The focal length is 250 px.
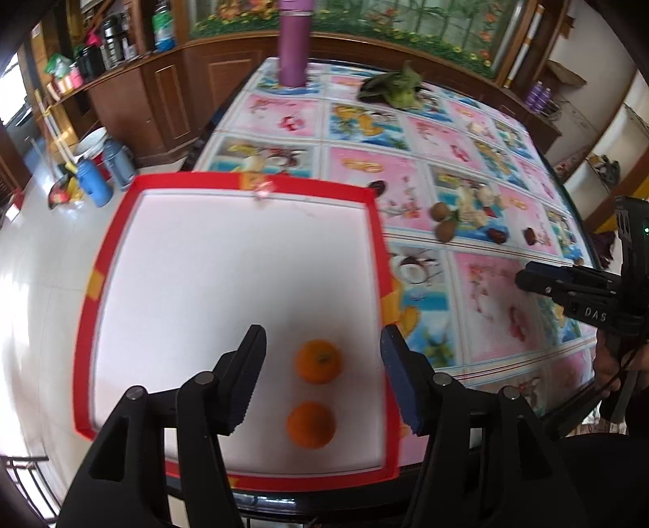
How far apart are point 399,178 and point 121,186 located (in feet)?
5.30

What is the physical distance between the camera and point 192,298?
18.8 cm

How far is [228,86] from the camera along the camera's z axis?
3.346 feet

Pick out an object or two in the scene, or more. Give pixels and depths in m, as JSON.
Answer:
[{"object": "red-rimmed white tray", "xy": [377, 244], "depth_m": 0.227}]

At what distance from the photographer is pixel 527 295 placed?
244 mm

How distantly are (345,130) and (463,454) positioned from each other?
0.39 metres

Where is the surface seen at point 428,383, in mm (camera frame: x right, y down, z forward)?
(37, 40, 74)

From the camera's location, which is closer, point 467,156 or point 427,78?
point 467,156

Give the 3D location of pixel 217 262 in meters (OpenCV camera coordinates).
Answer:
(-0.092, -0.005, 0.207)

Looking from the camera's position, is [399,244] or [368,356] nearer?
[368,356]

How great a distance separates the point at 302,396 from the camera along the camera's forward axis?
0.558 ft

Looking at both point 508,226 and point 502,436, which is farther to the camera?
point 508,226

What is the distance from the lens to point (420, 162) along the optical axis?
1.061 feet

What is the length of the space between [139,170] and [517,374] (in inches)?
74.53

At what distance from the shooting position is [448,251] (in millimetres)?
257

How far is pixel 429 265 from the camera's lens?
0.24 meters

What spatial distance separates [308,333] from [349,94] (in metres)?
0.45

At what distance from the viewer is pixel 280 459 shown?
0.14 m
